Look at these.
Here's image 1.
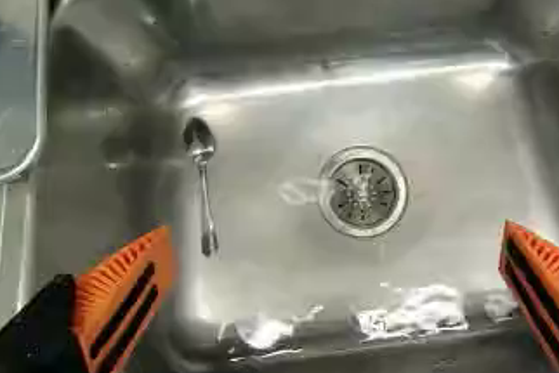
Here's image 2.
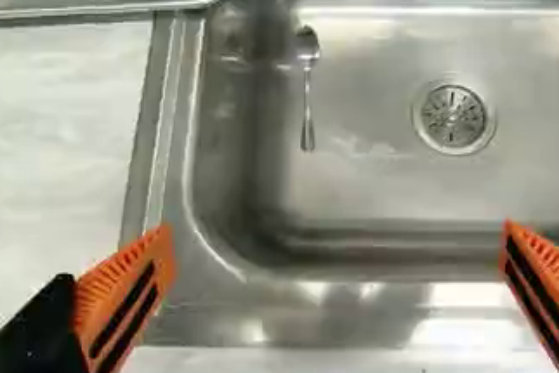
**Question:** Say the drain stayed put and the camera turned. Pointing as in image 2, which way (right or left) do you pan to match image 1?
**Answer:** right

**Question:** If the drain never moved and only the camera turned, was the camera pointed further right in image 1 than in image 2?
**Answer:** yes

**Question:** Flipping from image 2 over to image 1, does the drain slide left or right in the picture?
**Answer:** left

